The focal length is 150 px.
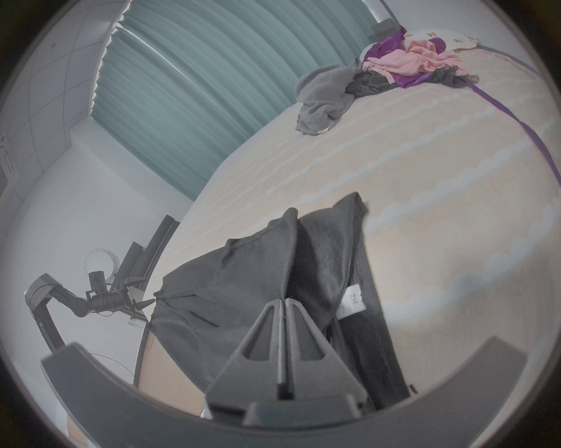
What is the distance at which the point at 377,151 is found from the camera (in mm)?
165

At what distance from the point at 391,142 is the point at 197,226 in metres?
0.609

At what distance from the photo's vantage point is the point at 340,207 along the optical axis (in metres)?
0.133

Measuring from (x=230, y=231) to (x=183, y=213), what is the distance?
2534mm

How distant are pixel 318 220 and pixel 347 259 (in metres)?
0.050

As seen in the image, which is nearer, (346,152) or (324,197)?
(324,197)

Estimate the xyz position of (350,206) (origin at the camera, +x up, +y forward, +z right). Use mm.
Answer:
(15, 125, 62)

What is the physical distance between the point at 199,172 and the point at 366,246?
2.380 metres

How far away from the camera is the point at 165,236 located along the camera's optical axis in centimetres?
193.7

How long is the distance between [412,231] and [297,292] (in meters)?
0.105

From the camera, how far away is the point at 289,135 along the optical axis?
44.7cm

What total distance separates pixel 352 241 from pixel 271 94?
1.631 metres

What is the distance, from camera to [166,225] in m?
1.999

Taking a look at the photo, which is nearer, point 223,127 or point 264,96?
point 264,96

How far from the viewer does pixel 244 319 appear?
0.451 ft

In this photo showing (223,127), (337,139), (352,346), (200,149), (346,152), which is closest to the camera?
(352,346)

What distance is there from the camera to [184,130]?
1477 mm

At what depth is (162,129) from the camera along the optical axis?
1421 mm

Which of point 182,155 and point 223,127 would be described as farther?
point 182,155

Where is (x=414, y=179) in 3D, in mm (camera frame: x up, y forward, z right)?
(43, 114, 130)

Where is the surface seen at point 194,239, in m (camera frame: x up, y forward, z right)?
(-0.052, 0.474, -0.294)

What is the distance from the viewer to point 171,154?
173.4 centimetres

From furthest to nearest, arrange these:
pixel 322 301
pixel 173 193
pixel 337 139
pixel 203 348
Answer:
pixel 173 193 > pixel 337 139 > pixel 203 348 > pixel 322 301
